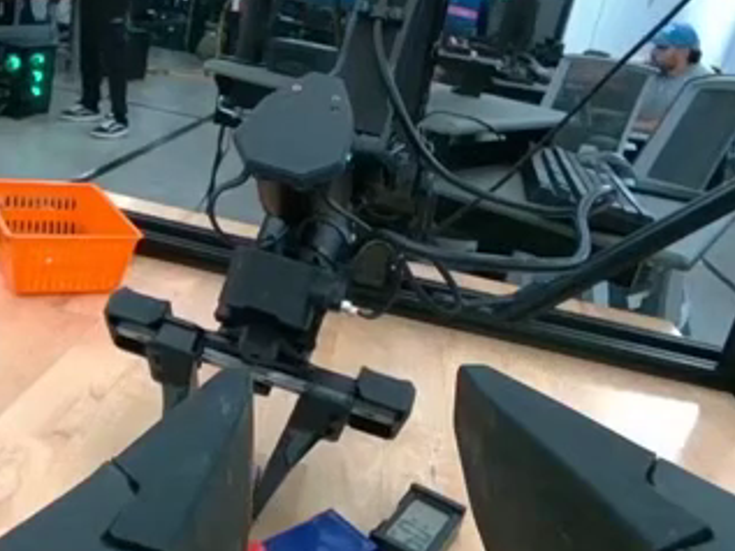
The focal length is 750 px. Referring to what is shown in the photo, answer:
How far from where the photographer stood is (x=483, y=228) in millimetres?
1063

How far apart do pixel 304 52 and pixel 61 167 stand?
3070mm

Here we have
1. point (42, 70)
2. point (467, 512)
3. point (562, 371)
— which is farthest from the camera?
point (42, 70)

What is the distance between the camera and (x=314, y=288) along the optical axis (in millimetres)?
392

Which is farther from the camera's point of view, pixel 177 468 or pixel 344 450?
pixel 344 450

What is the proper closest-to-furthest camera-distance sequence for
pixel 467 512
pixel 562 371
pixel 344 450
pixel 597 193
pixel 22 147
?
pixel 467 512 → pixel 344 450 → pixel 562 371 → pixel 597 193 → pixel 22 147

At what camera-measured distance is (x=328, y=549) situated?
385mm

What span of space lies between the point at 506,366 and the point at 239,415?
63.1 centimetres

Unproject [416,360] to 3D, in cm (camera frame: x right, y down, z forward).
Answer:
(4.0, 7.3, 66.3)

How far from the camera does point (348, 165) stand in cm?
43.8

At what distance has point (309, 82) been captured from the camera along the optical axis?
422 millimetres

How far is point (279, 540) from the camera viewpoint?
38.1cm

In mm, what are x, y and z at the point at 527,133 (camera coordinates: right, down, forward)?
(267, -242, 1307)

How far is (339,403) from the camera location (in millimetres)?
416

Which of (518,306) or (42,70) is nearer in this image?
(518,306)

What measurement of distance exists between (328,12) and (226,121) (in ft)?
0.892

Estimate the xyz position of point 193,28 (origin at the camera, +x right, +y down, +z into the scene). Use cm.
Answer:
(-119.7, -169.2, 500.9)

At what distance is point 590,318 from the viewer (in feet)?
2.639

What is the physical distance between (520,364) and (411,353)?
0.352 ft

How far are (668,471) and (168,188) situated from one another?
13.085 ft

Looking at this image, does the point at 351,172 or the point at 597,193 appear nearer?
the point at 351,172

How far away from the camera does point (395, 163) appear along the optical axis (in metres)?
0.486

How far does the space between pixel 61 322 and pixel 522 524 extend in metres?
0.551
